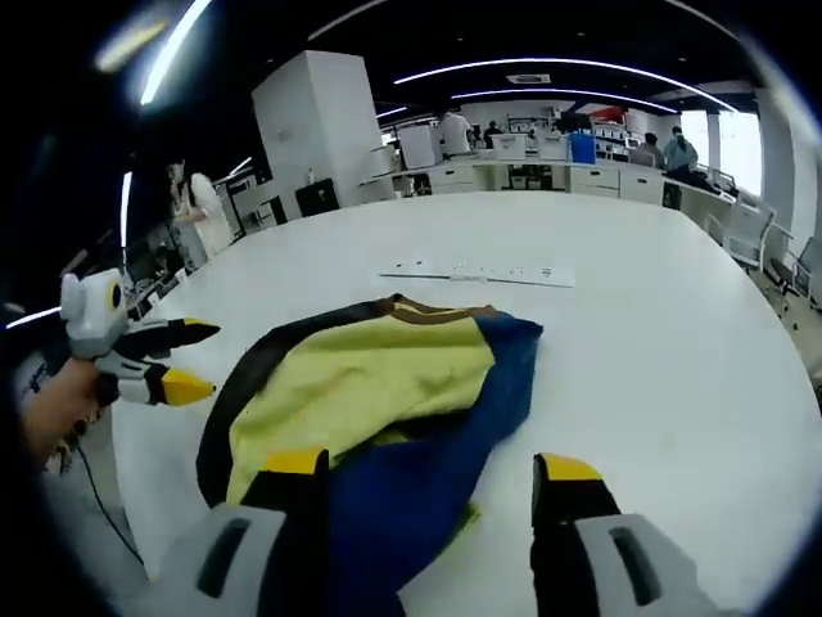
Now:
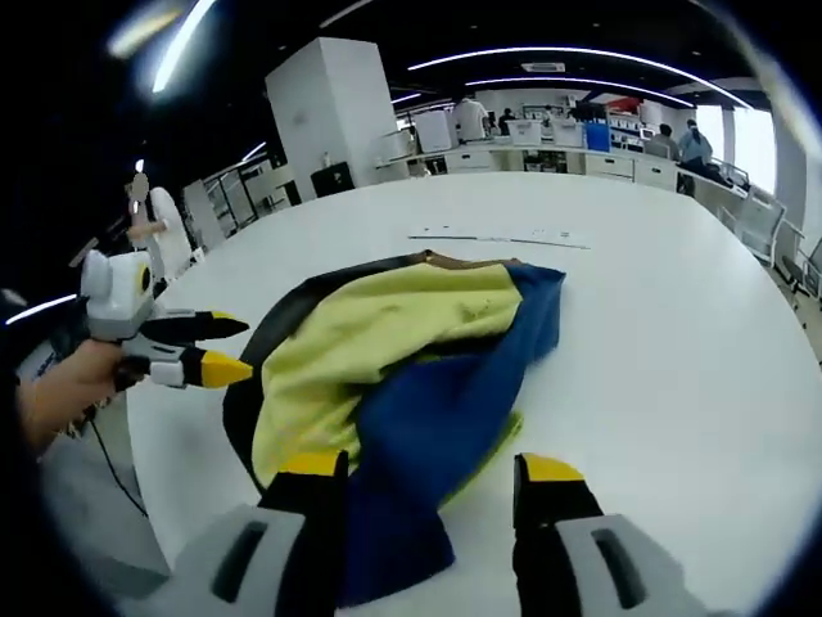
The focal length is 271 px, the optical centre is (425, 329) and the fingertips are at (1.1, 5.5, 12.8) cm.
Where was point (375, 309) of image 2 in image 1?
[341, 369]
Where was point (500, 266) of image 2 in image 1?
[470, 320]
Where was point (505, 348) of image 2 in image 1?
[470, 428]
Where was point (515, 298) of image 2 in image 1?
[485, 364]
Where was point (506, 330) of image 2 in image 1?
[472, 406]
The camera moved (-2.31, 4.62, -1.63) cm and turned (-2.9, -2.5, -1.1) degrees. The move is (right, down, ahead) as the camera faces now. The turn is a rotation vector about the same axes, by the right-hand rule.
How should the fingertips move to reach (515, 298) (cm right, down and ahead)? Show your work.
Match in image 1: (485, 364)
Lens distortion: small
Without the rotation = (485, 364) rotated by (2.9, 2.5, 1.1) degrees = (497, 352)
Shift in y = 352 - 298 = 54 px
Pixels from centre = 352 - 329 = 23 px
Depth = (focal length * move down - pixels from centre * move ahead) / shift = (271 * 4.62 - 23 * (-1.63)) / 54 = (1252.02 - (-37.49)) / 54 = 1289.51 / 54 = 23.9 cm
Right of the camera ~ 8.3 cm
Down from the camera ~ -2.8 cm
Offset = (right, down, depth) - fingertips = (8.3, -2.8, 23.9) - (1.1, 5.5, 12.8) = (7.2, -8.3, 11.1) cm
Between the fingers? no
